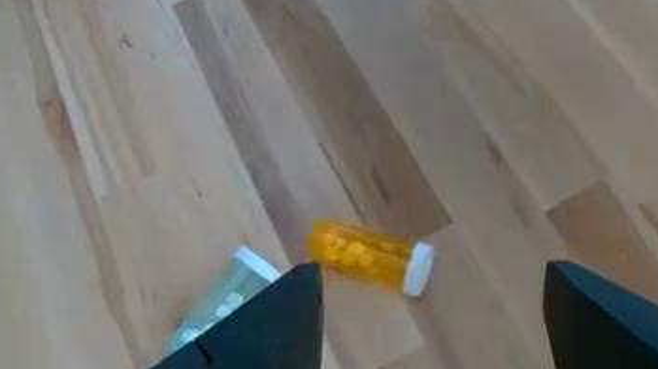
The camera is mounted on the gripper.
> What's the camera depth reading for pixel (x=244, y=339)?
76 millimetres
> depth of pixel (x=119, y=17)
426 millimetres
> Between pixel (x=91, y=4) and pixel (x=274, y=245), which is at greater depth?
Pixel (x=91, y=4)
